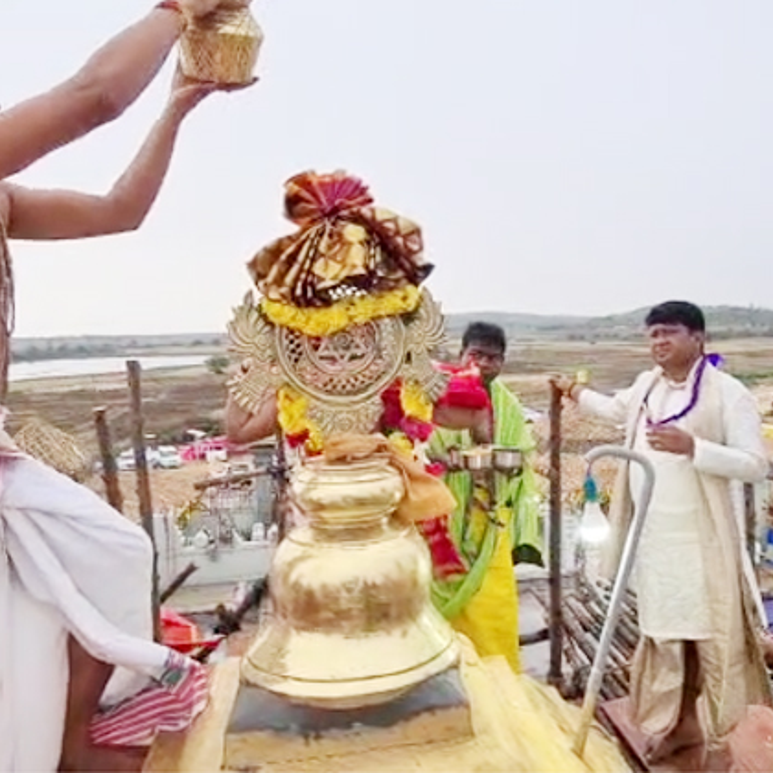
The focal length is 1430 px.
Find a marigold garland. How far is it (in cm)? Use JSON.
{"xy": [343, 311], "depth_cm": 308.9}
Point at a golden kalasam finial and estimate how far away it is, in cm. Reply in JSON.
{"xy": [346, 481], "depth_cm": 296.5}
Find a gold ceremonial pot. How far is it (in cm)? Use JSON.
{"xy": [350, 595], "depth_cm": 291.1}
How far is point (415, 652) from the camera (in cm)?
291.7
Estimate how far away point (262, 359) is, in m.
3.12
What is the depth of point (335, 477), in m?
2.97
